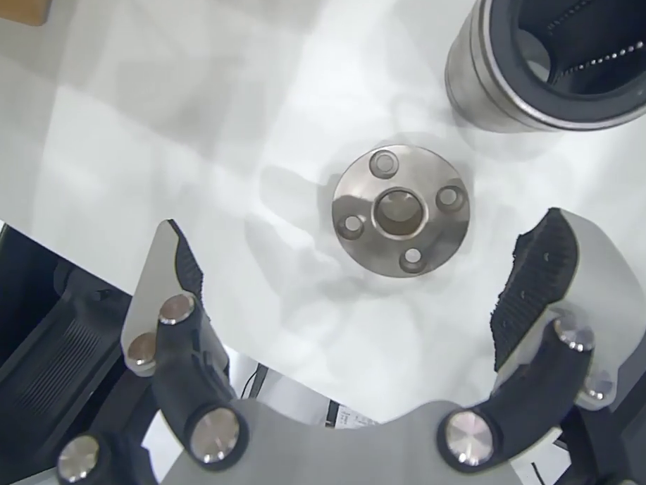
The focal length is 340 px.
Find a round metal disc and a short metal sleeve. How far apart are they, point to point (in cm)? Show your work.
Round metal disc: pixel (399, 213), depth ≈ 15.4 cm
Short metal sleeve: pixel (572, 22), depth ≈ 11.1 cm
Difference across the image ≈ 8.7 cm
Depth difference = 15.4 - 11.1 = 4.3 cm
Straight-line distance = √(difference across the image² + depth difference²) = √(8.7² + 4.3²) = 9.7 cm
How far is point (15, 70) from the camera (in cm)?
17.4
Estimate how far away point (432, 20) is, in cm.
14.3
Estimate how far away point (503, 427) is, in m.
0.06
